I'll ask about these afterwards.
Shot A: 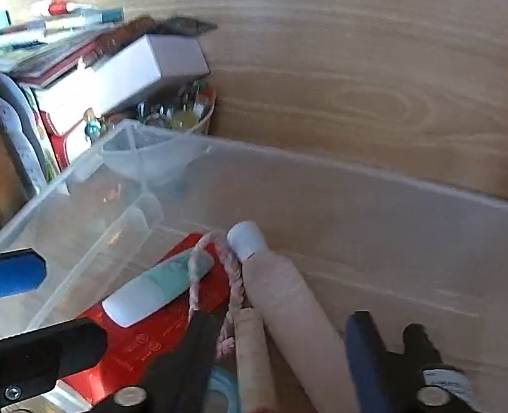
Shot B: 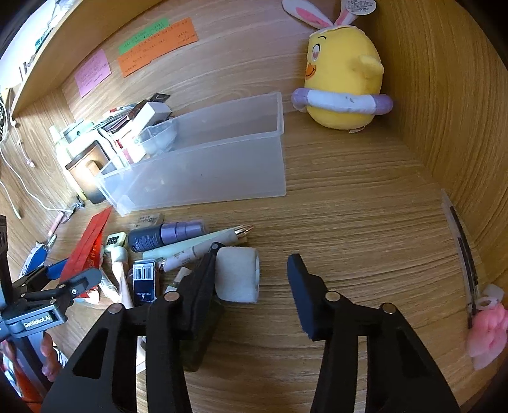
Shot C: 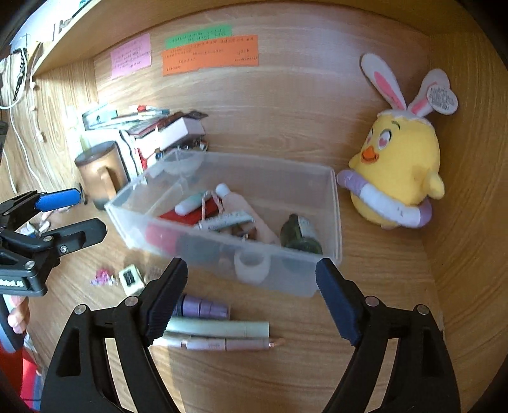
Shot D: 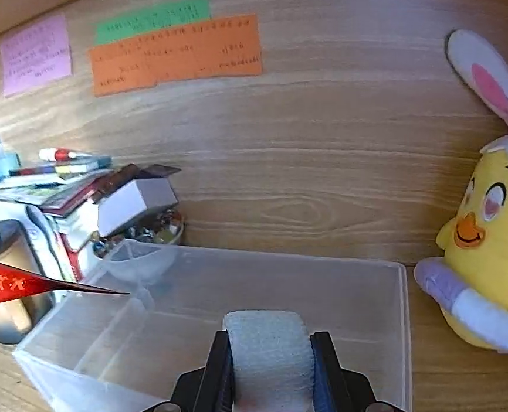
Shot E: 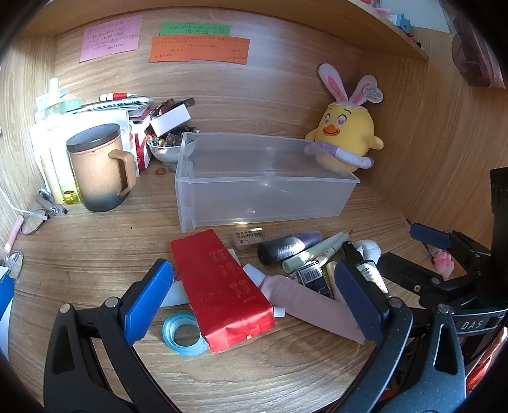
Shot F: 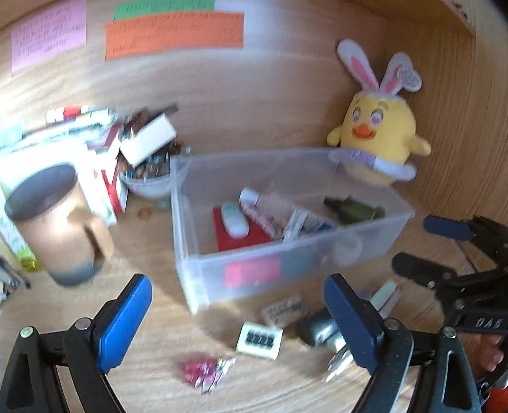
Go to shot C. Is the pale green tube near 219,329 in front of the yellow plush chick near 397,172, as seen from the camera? yes
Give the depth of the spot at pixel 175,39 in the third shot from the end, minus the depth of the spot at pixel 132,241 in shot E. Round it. 14 cm
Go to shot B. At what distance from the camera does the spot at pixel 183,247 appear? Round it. 17 cm
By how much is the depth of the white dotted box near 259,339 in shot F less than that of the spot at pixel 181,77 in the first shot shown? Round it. 12 cm
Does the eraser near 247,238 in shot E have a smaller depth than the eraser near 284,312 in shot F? no
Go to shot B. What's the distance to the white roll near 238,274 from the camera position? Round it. 11 cm
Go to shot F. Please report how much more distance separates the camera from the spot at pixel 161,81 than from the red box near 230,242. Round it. 5 cm
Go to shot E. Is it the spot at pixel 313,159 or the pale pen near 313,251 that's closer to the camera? the pale pen near 313,251
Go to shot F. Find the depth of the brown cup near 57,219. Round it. 14 cm
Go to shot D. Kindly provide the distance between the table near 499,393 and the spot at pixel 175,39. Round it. 44 cm
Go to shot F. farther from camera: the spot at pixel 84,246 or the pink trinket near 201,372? the spot at pixel 84,246
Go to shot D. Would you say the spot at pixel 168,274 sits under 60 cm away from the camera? yes
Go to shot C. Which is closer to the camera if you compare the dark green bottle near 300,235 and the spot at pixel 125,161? the dark green bottle near 300,235
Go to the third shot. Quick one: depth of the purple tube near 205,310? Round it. 16 cm
